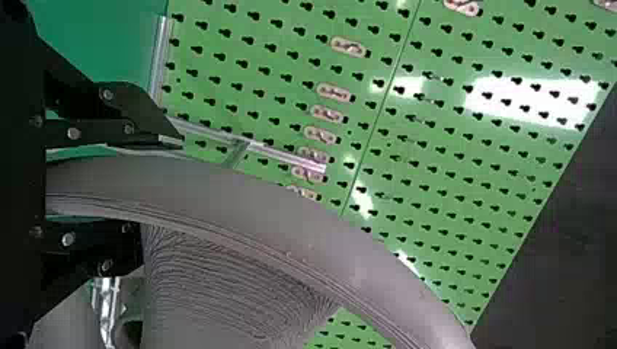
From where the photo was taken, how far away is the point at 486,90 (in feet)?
2.326

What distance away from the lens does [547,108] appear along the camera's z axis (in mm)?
725

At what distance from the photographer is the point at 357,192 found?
777mm

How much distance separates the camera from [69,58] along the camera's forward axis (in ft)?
1.422

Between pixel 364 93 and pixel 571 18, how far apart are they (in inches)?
18.51

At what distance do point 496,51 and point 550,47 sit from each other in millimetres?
119

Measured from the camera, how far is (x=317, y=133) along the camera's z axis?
728mm

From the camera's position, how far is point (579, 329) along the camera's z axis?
3.426 feet

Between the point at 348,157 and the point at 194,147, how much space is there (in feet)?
1.191

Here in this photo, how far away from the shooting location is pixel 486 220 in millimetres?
810

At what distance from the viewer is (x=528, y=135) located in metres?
0.745

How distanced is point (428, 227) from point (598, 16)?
23.03 inches

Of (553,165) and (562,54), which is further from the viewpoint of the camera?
(553,165)

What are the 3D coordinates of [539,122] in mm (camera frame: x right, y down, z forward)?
(547, -128, 735)

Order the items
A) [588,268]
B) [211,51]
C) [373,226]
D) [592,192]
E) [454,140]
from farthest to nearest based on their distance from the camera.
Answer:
[588,268] > [592,192] > [373,226] > [454,140] > [211,51]

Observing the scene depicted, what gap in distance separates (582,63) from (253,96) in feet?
2.425

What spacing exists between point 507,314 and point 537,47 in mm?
819

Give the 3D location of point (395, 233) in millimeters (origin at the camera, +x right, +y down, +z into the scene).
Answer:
(227, 147, 815)

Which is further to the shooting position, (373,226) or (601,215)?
(601,215)

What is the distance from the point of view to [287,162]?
72.5 centimetres

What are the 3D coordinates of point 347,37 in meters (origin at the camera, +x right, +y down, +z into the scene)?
(0.084, -0.298, 0.667)

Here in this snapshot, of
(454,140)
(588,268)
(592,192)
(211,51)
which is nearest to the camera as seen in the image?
(211,51)

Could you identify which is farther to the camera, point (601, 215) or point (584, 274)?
point (584, 274)
